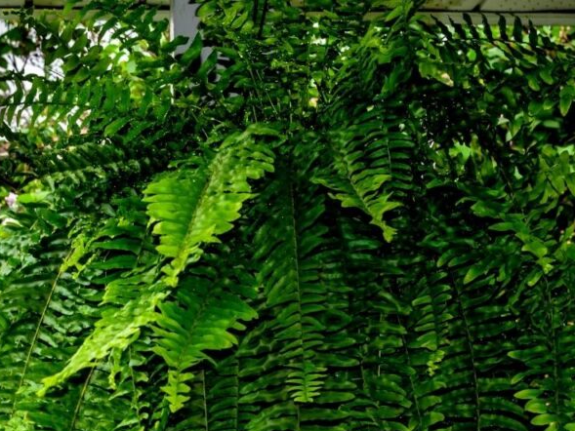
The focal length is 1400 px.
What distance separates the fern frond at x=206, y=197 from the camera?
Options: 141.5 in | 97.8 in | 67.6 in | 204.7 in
67.6 in
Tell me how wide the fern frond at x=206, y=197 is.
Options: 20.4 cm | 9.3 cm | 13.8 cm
9.3 cm
